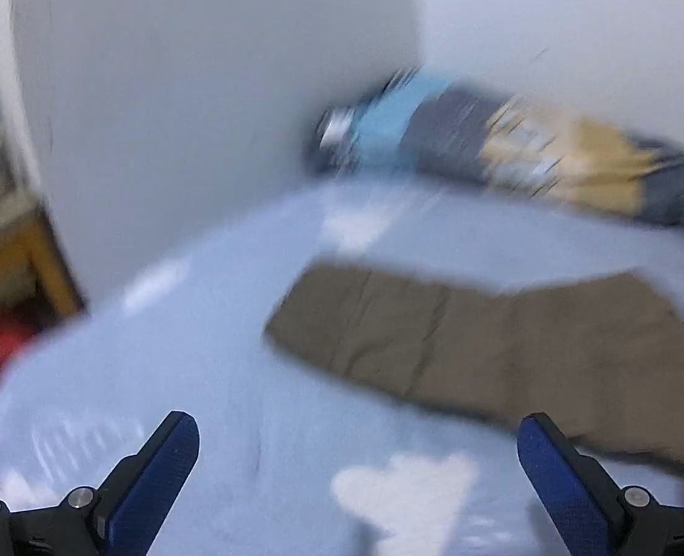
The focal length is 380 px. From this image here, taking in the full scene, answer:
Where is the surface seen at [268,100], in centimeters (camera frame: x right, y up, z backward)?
(-13.3, 32.3, -62.6)

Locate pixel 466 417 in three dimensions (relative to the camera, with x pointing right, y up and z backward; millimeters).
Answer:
(86, -97, -242)

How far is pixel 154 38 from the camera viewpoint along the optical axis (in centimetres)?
41.3

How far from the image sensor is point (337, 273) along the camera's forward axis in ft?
1.182

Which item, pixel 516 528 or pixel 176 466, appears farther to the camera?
pixel 516 528

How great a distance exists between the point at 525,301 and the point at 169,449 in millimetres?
308

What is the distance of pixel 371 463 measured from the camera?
220 mm

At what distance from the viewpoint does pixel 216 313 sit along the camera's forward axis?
0.364 meters

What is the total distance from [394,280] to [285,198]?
332mm

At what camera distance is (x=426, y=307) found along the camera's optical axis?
31.8cm

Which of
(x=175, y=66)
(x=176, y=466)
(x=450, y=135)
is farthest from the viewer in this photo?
(x=450, y=135)

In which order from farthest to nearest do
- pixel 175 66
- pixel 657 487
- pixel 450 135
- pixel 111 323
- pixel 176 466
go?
pixel 450 135 > pixel 175 66 > pixel 111 323 > pixel 657 487 > pixel 176 466

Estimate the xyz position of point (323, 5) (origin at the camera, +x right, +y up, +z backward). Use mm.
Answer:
(-44, 567, -640)

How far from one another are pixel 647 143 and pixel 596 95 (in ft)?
1.310

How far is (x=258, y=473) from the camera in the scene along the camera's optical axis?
8.54 inches

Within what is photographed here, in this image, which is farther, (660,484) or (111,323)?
(111,323)

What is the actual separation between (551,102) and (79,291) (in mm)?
1197

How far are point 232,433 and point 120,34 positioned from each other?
516mm

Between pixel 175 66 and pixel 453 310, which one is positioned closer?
pixel 453 310

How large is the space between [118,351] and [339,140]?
1.767 feet

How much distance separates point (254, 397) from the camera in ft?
0.893

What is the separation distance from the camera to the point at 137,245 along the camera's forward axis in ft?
1.667

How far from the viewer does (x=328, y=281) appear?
0.350 meters
